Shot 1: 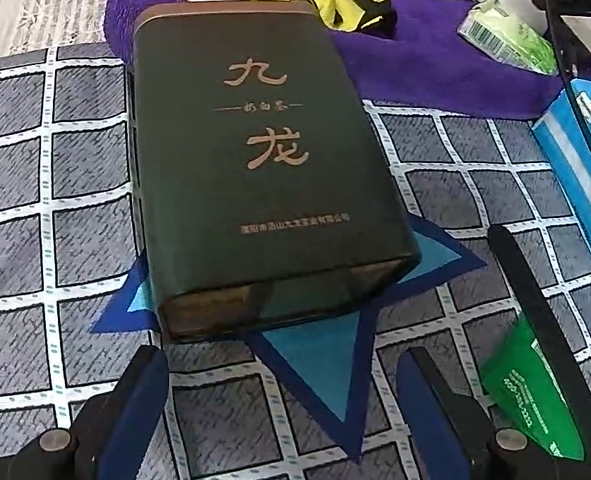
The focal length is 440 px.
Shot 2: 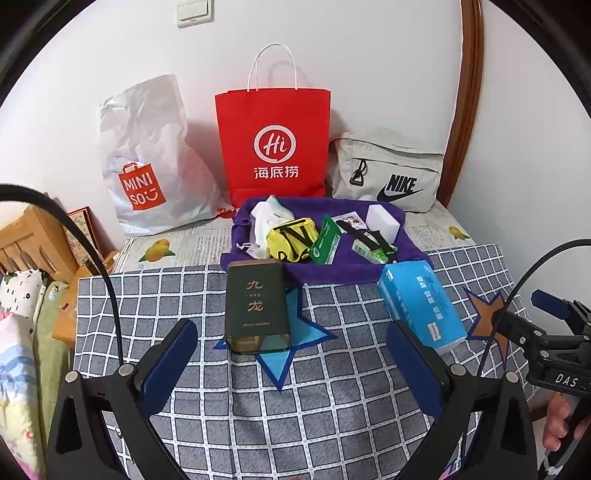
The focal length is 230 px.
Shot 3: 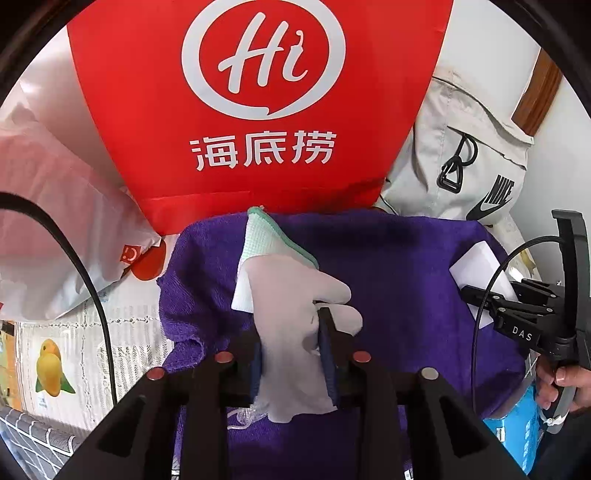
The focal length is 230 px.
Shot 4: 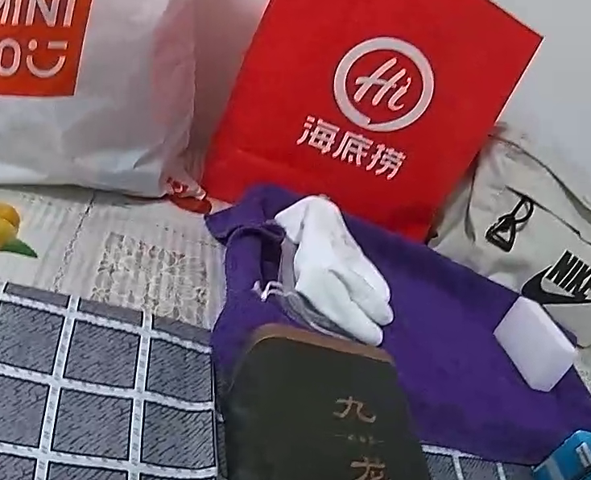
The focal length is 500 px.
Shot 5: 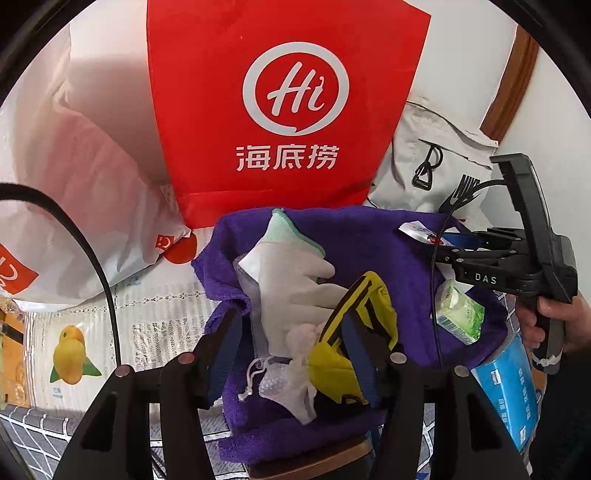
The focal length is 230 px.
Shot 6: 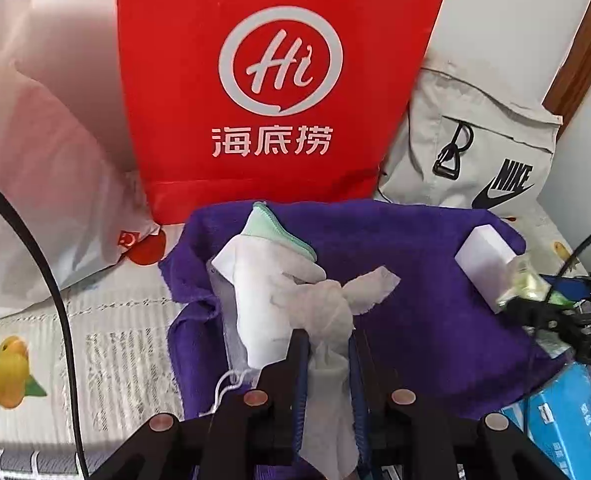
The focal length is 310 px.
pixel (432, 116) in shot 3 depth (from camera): 6.1 inches
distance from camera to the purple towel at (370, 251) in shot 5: 10.2 inches
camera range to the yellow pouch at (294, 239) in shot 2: 15.7 inches
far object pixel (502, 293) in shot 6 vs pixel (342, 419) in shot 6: pixel (502, 293) in shot 6
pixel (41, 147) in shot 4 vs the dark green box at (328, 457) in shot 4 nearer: the dark green box at (328, 457) in shot 4
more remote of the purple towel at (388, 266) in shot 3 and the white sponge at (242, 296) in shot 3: the purple towel
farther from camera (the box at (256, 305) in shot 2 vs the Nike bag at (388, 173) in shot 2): the Nike bag
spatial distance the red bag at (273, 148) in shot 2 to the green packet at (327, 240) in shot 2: 8.7 inches
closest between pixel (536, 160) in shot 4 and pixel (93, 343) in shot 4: pixel (93, 343) in shot 4
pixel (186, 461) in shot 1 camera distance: 5.2 inches
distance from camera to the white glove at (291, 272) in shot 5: 6.6 inches
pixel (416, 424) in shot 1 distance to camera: 3.9 inches
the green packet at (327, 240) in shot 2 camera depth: 16.6 inches
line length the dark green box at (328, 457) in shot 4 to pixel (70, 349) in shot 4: 5.6 inches
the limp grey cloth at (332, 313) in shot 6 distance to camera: 4.7 inches
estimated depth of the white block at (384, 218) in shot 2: 16.7 inches
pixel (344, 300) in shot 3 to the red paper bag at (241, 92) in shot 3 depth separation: 1.8 inches
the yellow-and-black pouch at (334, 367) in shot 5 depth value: 5.1 inches
